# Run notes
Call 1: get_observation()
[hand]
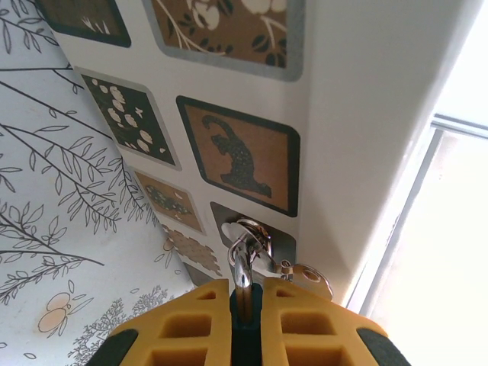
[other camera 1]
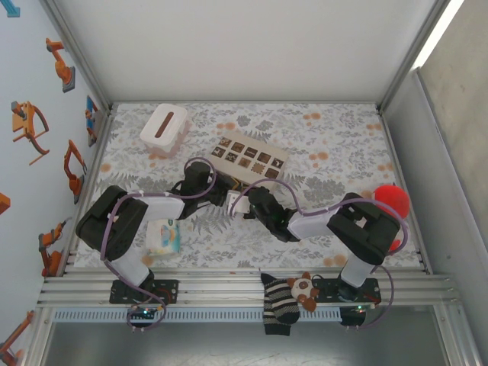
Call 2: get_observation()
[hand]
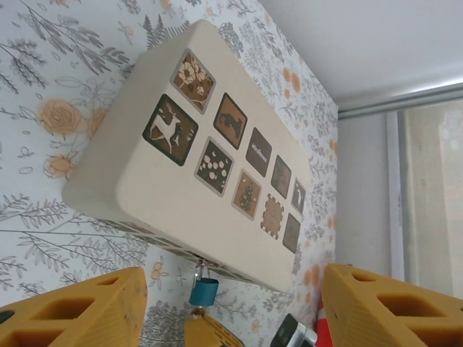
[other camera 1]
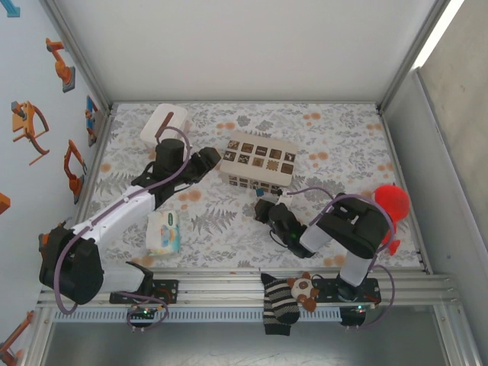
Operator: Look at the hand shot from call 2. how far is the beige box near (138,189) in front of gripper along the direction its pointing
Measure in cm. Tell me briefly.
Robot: Approx. 8.6 centimetres.
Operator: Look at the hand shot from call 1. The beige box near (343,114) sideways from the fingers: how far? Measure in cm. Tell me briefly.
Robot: Probably 1.6 centimetres right.
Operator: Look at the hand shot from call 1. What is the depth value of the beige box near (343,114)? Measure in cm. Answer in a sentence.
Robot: The beige box near (343,114) sits about 5.2 centimetres away.
